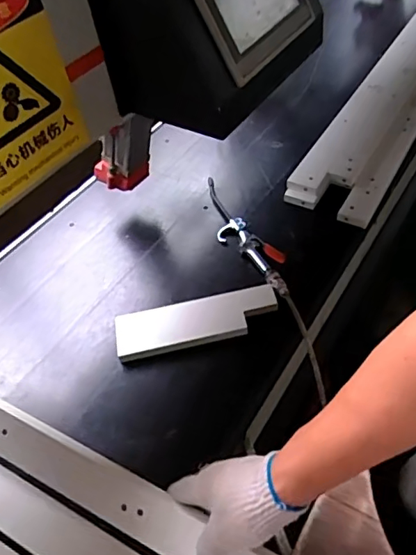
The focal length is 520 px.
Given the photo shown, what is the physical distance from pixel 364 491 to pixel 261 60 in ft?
1.703

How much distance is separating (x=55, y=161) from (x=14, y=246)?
36.6cm

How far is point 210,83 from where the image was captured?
1.914 ft

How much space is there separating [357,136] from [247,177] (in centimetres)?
21.9

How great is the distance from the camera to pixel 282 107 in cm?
105.1

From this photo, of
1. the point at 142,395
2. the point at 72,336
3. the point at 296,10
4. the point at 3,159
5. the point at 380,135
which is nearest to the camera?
the point at 3,159

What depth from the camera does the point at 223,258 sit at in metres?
0.859

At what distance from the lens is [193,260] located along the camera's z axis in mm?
877

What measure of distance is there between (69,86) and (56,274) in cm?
37.0

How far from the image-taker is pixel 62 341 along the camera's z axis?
80.2 cm

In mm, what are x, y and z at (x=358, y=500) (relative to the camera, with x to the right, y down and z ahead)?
(174, 254, 605)

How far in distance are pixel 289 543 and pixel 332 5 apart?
47.27 inches

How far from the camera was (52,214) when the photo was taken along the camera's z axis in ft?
3.109

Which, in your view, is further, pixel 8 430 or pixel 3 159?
pixel 8 430

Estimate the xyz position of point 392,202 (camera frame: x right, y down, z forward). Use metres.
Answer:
(0.393, -0.161, 1.072)

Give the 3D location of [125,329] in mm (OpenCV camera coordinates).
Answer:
(-119, 72, 777)

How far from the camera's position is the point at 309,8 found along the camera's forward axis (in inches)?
24.82

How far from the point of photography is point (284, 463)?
489mm

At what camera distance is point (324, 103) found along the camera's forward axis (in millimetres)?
1100

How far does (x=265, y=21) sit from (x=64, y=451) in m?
0.550

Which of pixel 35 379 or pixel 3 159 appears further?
pixel 35 379

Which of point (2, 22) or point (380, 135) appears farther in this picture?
point (380, 135)

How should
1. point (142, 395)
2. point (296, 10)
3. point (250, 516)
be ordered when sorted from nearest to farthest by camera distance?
1. point (250, 516)
2. point (296, 10)
3. point (142, 395)
